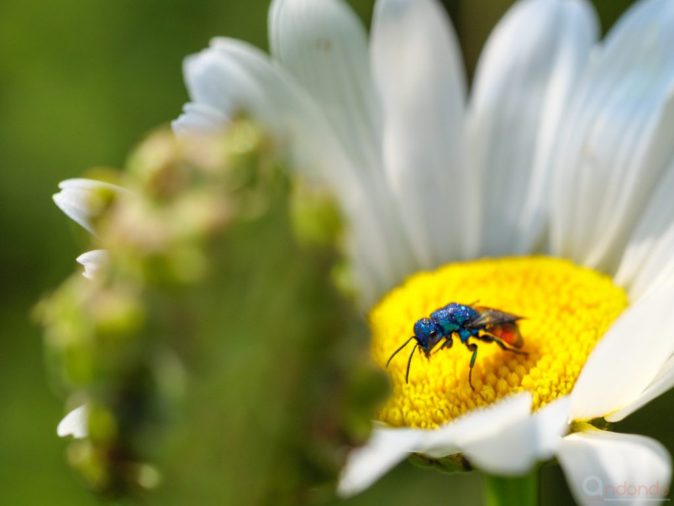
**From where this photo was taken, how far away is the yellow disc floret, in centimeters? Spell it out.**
eight centimetres

